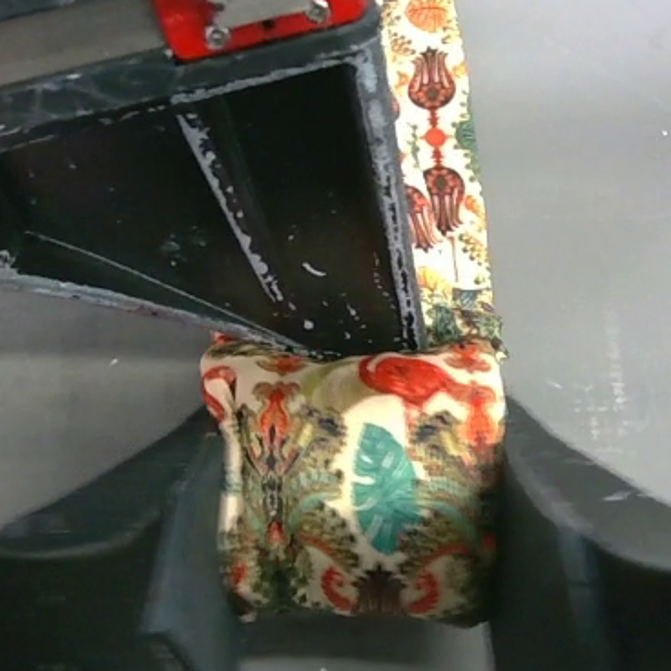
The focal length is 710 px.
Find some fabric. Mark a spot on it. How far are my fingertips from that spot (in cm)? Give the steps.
Where the fingertips would meet: at (364, 393), depth ≈ 14.9 cm
Fabric: at (360, 460), depth ≈ 10.7 cm
Ahead = object depth − fingertip depth = 10.7 − 14.9 = -4.2 cm
Right of the fingertips ≈ -0.1 cm
Down from the fingertips ≈ 0.5 cm
Total distance = √(ahead² + right² + down²) = √((-4.2)² + (-0.1)² + 0.5²) = 4.2 cm
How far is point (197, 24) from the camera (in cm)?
6.9
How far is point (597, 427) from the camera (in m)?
0.155
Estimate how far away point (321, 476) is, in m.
0.107
